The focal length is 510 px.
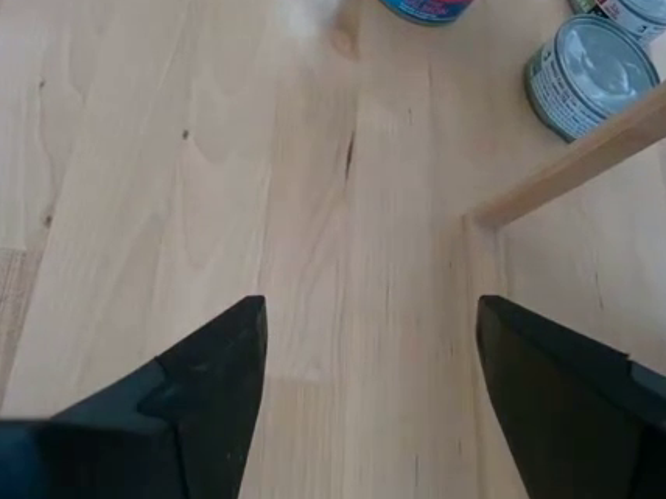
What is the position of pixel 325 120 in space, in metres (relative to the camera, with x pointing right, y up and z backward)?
(-0.004, 0.072, -0.283)

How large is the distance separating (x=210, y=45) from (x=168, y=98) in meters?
0.04

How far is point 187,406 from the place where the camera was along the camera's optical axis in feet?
0.21

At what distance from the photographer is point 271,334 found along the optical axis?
23.4cm

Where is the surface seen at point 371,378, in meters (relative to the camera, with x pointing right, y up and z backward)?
(0.018, -0.062, -0.243)

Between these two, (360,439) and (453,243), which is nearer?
(360,439)

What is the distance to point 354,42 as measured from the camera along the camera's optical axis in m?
0.31

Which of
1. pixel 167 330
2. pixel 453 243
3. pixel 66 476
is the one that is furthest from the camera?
pixel 453 243

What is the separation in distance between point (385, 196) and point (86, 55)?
170mm

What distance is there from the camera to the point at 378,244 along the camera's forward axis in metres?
0.27

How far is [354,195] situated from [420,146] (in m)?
0.06

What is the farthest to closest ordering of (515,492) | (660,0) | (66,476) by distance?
(660,0) > (515,492) > (66,476)

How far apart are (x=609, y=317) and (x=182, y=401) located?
0.30 meters

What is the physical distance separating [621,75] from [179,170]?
28.5 cm

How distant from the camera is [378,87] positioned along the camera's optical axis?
304 mm

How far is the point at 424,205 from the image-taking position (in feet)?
0.94

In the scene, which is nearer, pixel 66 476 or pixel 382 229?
pixel 66 476

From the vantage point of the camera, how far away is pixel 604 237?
326mm

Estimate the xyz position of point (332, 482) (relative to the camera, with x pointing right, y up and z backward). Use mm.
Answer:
(-1, -102, -222)

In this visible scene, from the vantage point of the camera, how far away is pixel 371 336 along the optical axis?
0.822 ft

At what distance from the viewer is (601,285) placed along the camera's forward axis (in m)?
0.31

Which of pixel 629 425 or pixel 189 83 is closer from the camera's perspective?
pixel 629 425

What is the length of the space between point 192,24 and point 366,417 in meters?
0.23
